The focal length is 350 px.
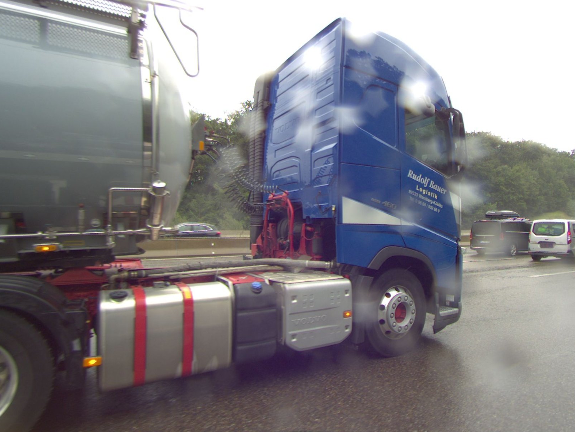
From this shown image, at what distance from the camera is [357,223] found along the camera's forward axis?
3665 millimetres

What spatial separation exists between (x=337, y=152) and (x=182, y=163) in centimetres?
161

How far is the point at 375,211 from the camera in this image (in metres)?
3.82

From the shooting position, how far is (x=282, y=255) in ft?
13.0

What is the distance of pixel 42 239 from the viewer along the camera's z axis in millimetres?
2944

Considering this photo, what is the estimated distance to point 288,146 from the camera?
394 centimetres

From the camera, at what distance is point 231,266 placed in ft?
12.1

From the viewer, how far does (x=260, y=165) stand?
4.66m

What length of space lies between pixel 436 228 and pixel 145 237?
3274 millimetres

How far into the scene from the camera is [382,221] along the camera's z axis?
3.82 m

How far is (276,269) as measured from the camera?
145 inches

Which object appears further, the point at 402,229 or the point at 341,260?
the point at 402,229

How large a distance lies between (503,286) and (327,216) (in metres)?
6.80

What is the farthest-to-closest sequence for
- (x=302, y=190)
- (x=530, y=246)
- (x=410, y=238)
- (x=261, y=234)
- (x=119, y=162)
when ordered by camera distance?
(x=530, y=246)
(x=261, y=234)
(x=410, y=238)
(x=302, y=190)
(x=119, y=162)

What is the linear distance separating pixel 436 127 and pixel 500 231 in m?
15.7

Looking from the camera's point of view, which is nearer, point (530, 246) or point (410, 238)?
point (410, 238)

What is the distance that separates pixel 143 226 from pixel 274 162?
1767 mm

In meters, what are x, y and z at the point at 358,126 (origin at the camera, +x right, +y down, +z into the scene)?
(0.75, -0.91, 3.73)

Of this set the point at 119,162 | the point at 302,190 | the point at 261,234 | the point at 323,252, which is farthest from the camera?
the point at 261,234

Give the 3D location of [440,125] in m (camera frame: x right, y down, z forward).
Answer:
(1.87, -1.06, 4.24)

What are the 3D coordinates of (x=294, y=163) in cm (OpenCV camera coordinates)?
(8, -56, 392)

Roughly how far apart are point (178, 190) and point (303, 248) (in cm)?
147
